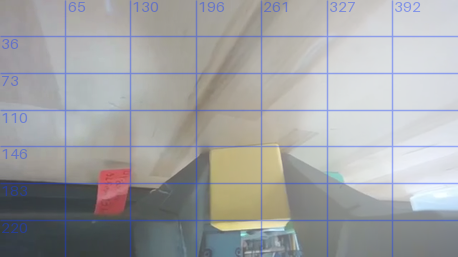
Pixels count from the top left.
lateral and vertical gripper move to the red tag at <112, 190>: left by 70 mm and down by 16 mm
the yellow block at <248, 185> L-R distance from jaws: left by 3 mm
